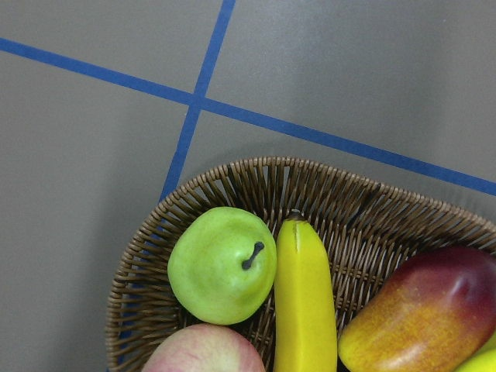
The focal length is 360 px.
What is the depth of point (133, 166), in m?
0.286
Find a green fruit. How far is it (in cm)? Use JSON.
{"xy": [221, 267], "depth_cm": 20.6}
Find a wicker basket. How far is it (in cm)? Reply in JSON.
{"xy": [373, 224], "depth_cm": 24.7}
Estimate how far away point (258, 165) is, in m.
0.240
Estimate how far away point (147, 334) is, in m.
0.250
